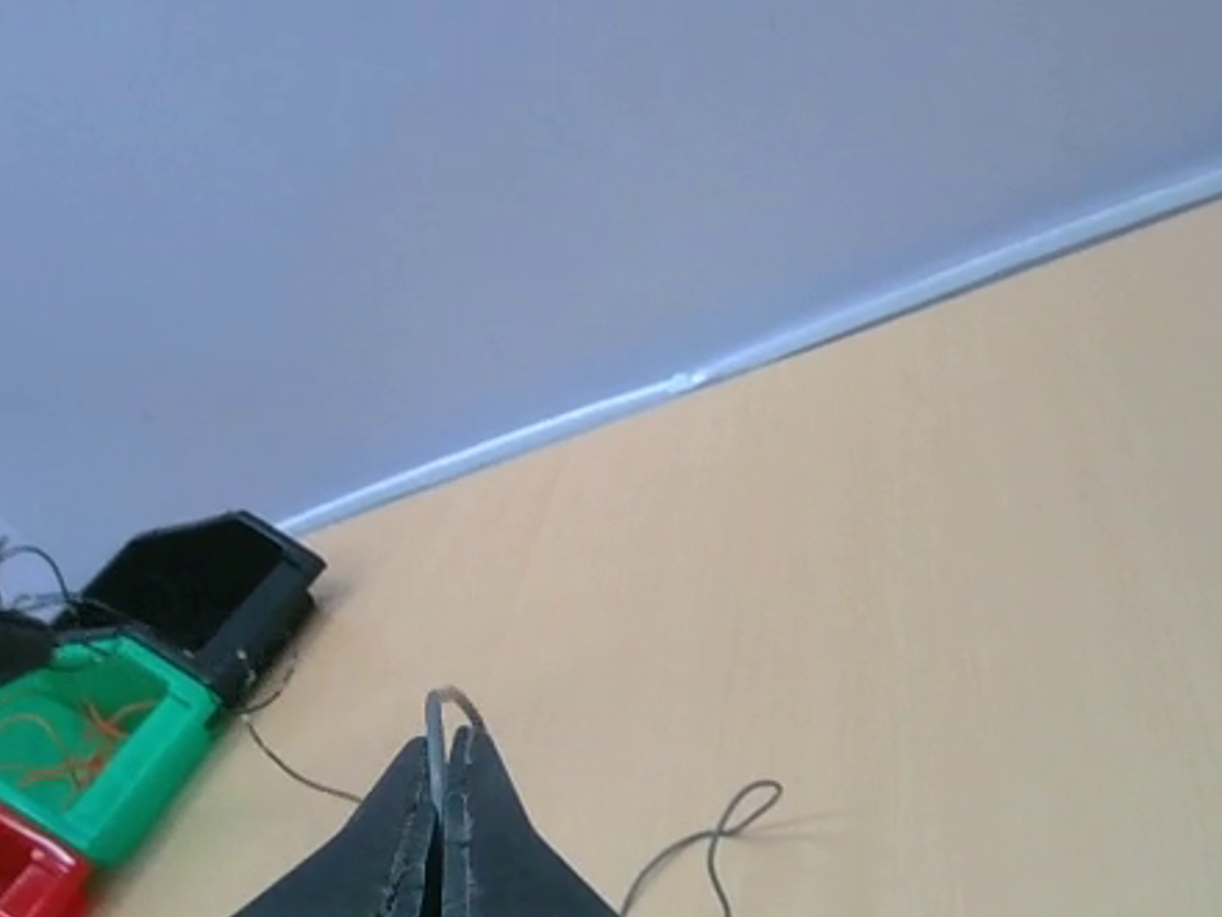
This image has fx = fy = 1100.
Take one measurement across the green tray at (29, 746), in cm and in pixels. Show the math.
Physical size ≈ 11.8 cm
Edge pixels: (20, 813), (138, 645)
Size in pixels = sqrt((138 - 20)^2 + (813 - 645)^2) = 205 px
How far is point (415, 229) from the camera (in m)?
0.71
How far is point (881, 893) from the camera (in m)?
0.35
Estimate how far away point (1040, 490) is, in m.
0.46
